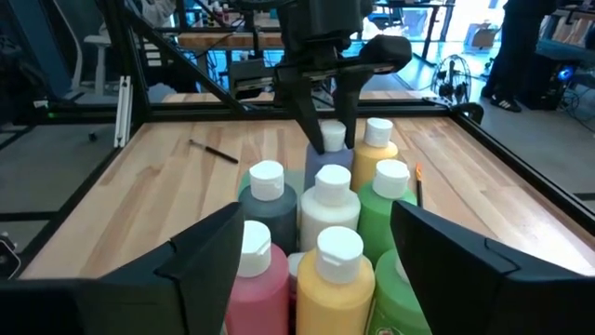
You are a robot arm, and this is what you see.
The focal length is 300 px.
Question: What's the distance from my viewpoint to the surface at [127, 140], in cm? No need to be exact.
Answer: around 61 centimeters

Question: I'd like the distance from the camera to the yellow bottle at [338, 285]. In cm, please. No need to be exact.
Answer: around 18 centimeters

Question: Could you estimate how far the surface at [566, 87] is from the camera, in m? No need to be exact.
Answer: around 2.88 meters

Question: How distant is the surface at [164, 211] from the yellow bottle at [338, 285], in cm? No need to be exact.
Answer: around 34 centimeters

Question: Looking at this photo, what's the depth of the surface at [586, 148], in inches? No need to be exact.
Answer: around 92 inches

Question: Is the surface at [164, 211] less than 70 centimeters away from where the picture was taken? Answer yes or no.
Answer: yes

